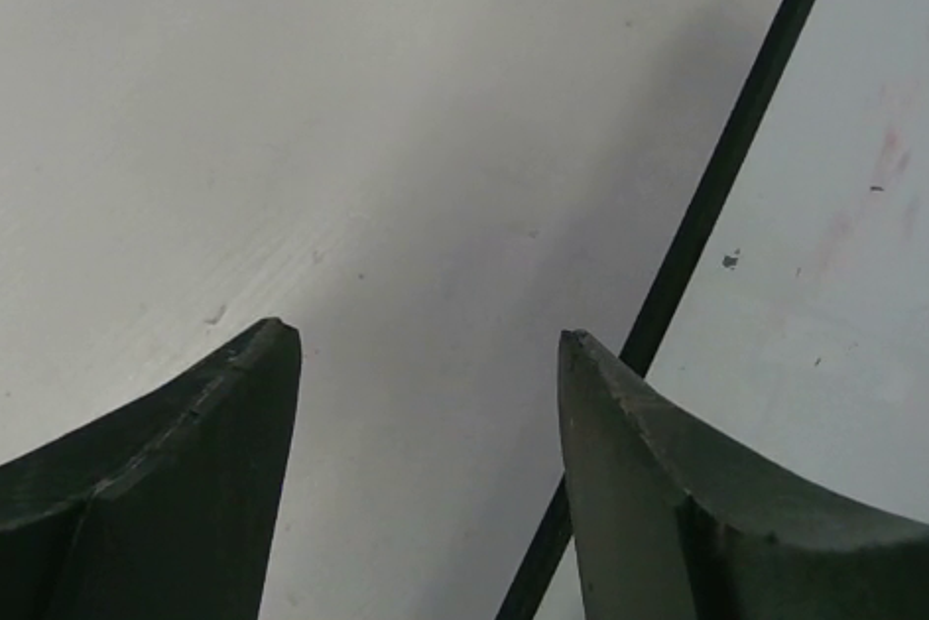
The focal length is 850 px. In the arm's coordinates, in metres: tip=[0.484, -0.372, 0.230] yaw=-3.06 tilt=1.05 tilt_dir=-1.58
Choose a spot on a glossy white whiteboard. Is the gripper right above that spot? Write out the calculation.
Glossy white whiteboard: pixel (894, 329)
Spot straight below the gripper: (362, 365)
Error right in the picture ≈ 0.147 m
Error up in the picture ≈ 0.010 m
Picture right, in the arm's axes = (cos(yaw), sin(yaw)) = (cos(-3.06), sin(-3.06)) = (-0.997, -0.082)
Picture up, in the arm's axes = (-sin(yaw), cos(yaw)) = (0.082, -0.997)
Move = error right · picture right + error up · picture up = 0.147 · (-0.997, -0.082) + 0.010 · (0.082, -0.997) = (-0.146, -0.022) m
Goal = tip + move = (0.484, -0.372) + (-0.146, -0.022) = (0.338, -0.394) m
Distance to move = √((-0.146)² + (-0.022)²) = 0.148 m
Lined up (within 0.02 m)? 0.148 ≥ 0.02, so no
